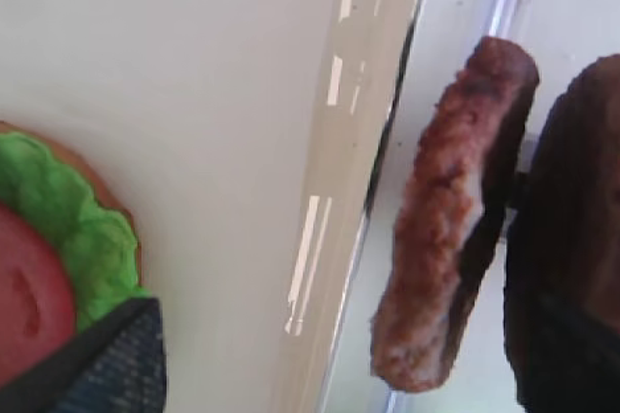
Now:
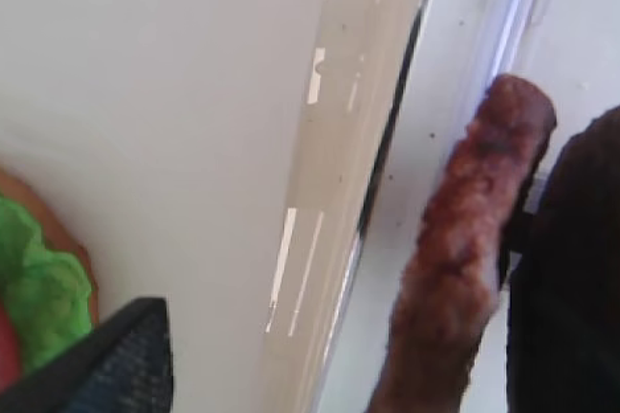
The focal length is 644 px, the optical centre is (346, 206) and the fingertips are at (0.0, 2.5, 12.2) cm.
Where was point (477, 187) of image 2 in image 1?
[463, 118]
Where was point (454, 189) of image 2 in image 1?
[444, 121]
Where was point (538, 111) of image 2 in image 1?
[519, 64]
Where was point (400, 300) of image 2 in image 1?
[401, 211]
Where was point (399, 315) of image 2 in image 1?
[401, 223]
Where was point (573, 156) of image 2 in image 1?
[557, 113]
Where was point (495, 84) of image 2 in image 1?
[482, 43]
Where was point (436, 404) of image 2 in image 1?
[432, 298]
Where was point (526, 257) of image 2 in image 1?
[521, 211]
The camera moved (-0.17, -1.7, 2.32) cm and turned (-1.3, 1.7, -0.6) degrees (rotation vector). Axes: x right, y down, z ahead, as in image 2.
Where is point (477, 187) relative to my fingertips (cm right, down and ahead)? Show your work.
Same point in image 1: (463, 118)
Lens distortion: small
Corrected for the turn = (463, 118) rotated by (1.3, -1.7, 0.6) degrees = (445, 105)
Disparity in y = 105 - 187 = -82 px
Pixels from centre = 105 - 206 = -101 px
Depth = (focal length * move down - pixels from centre * move ahead) / disparity = (644 * (-1.7) - (-101) * 2.32) / (-82) = (-1094.8 - (-234.32)) / (-82) = -860.48 / (-82) = 10.5 cm
Right of the camera = (x - centre x) * depth / focal length = (477 - 346) * 10.5 / 644 = 2.1 cm
Down from the camera = (y - centre y) * depth / focal length = (187 - 206) * 10.5 / 644 = -0.3 cm
Offset = (right, down, depth) - fingertips = (2.1, -0.3, 10.5) - (0.0, 2.5, 12.2) = (2.1, -2.8, -1.7) cm
If I closed now, would that point be between the fingertips? no
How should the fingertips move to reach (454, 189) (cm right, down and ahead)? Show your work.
Same point in image 1: (444, 121)
Lens distortion: small
Corrected for the turn = (444, 121) rotated by (1.3, -1.7, 0.6) degrees = (426, 107)
Disparity in y = 107 - 189 = -82 px
Pixels from centre = 107 - 206 = -99 px
Depth = (focal length * move down - pixels from centre * move ahead) / disparity = (644 * (-1.7) - (-99) * 2.32) / (-82) = (-1094.8 - (-229.68)) / (-82) = -865.12 / (-82) = 10.6 cm
Right of the camera = (x - centre x) * depth / focal length = (454 - 346) * 10.6 / 644 = 1.8 cm
Down from the camera = (y - centre y) * depth / focal length = (189 - 206) * 10.6 / 644 = -0.3 cm
Offset = (right, down, depth) - fingertips = (1.8, -0.3, 10.6) - (0.0, 2.5, 12.2) = (1.8, -2.8, -1.6) cm
If I closed now, would that point be between the fingertips? no
